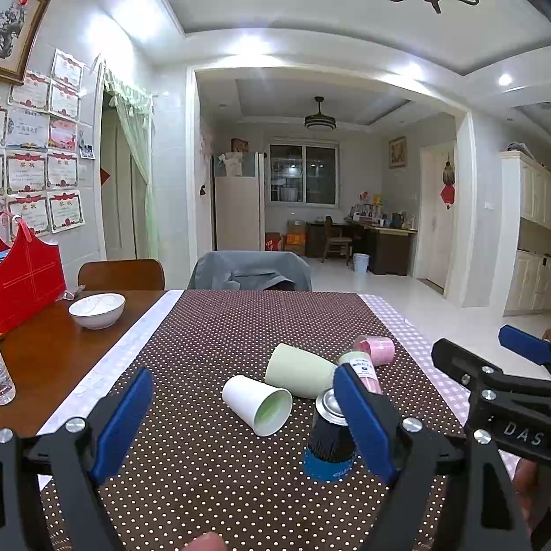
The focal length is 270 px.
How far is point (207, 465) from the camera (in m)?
0.297
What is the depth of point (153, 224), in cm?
244.7
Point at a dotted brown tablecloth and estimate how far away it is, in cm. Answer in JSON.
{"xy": [195, 466], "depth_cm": 29.4}
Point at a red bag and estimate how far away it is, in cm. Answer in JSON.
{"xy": [16, 284], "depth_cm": 65.2}
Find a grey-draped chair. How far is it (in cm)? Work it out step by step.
Location: (251, 271)
Edges: (193, 270), (311, 271)
Span in the image = sqrt((311 - 193)^2 + (271 - 270)^2) = 118 px
Physical span ≈ 50.8 cm
Depth = focal length * physical span / span in the image = 270 * 50.8 / 118 = 116.2 cm
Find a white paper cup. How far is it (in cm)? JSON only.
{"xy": [256, 404], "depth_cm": 33.6}
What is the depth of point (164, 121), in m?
2.194
